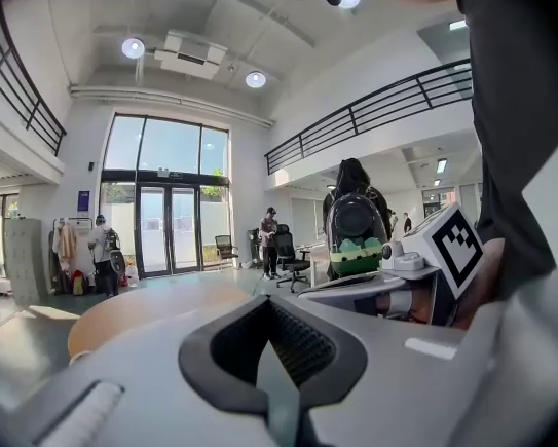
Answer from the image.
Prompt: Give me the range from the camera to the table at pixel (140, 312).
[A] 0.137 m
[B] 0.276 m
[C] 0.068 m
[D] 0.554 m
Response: [D] 0.554 m

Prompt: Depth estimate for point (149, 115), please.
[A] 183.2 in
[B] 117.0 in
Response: [B] 117.0 in

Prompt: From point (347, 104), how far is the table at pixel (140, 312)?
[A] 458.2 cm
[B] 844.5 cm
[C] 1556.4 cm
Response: [A] 458.2 cm

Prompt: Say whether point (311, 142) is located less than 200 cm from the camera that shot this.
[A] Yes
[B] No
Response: [B] No

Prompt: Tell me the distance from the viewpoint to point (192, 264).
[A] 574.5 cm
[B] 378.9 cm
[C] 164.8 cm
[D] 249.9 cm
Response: [B] 378.9 cm

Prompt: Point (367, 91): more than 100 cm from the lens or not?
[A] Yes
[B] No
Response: [A] Yes

